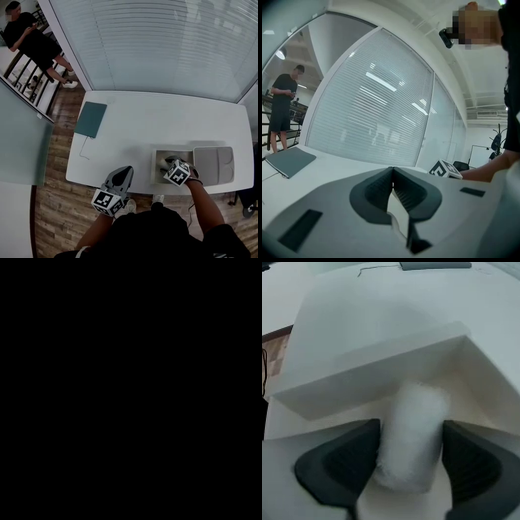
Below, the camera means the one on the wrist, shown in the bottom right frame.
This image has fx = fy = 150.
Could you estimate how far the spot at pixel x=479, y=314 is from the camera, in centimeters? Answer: Depth: 19.4cm.
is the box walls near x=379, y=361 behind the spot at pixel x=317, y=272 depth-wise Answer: no
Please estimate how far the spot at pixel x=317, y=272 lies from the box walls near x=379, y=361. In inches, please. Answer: roughly 58.1in
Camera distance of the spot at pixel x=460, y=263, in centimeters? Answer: 28.9cm, roughly.
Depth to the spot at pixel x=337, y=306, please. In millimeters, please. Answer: 250mm, roughly.
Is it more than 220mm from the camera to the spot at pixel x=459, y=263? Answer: yes
